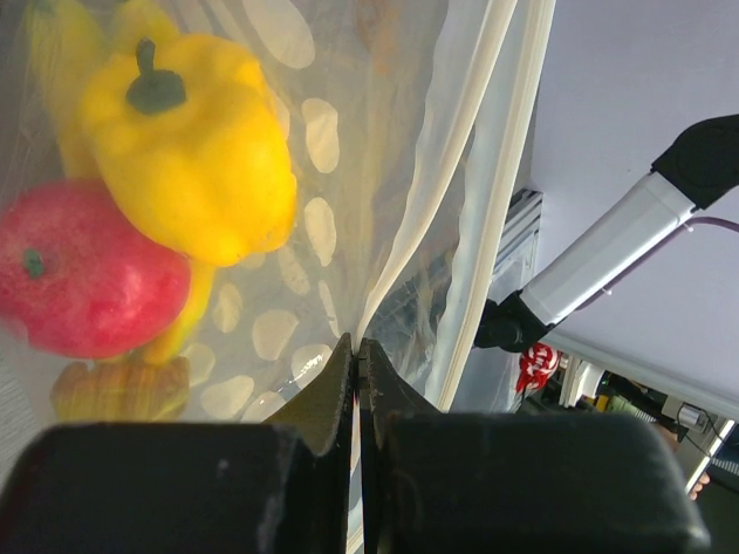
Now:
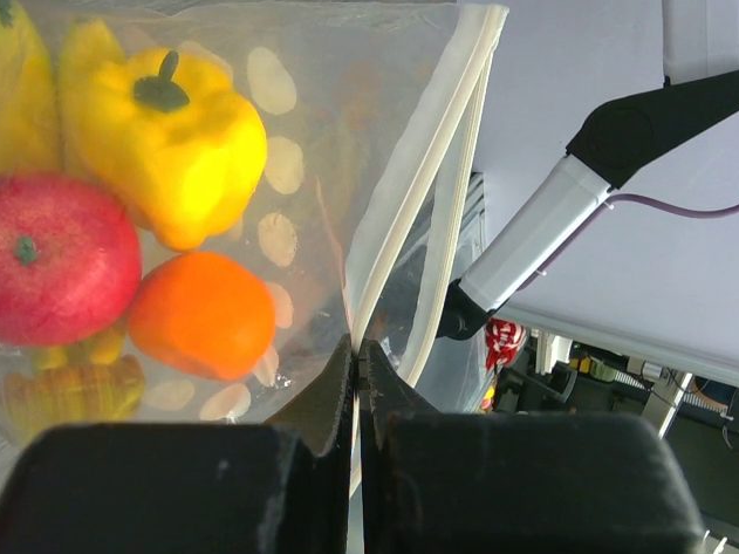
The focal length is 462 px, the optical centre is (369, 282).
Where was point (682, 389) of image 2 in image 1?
[720, 438]
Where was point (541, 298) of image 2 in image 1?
[586, 326]
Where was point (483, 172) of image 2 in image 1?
[542, 192]
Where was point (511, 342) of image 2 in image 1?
[546, 367]
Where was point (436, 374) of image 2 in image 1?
[471, 388]
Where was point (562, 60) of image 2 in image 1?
[644, 88]
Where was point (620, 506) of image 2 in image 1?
on the gripper
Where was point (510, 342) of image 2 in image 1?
[544, 367]
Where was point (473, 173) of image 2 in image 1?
[532, 190]
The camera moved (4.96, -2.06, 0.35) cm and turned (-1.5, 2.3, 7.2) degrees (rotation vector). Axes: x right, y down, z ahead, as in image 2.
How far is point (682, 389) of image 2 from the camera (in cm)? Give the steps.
In image 1: (720, 438)
Lens distortion: small
Without the rotation = (720, 438) rotated by (1.5, -2.3, -7.2) degrees = (705, 378)
Disparity in x = 705 - 682 = 23 px
Pixels from centre = 705 - 369 = 336 px
Depth = (focal length * move right - pixels from centre * move ahead) / disparity = (462 * 4.96 - 336 * 0.35) / 23 = (2291.52 - 117.6) / 23 = 2173.92 / 23 = 94.5 cm
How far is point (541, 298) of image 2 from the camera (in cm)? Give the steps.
In image 1: (586, 326)
Lens distortion: small
Without the rotation = (586, 326) rotated by (1.5, -2.3, -7.2) degrees = (566, 287)
Disparity in x = 566 - 541 = 25 px
Pixels from centre = 566 - 369 = 197 px
Depth = (focal length * move right - pixels from centre * move ahead) / disparity = (462 * 4.96 - 197 * 0.35) / 25 = (2291.52 - 68.95) / 25 = 2222.57 / 25 = 88.9 cm
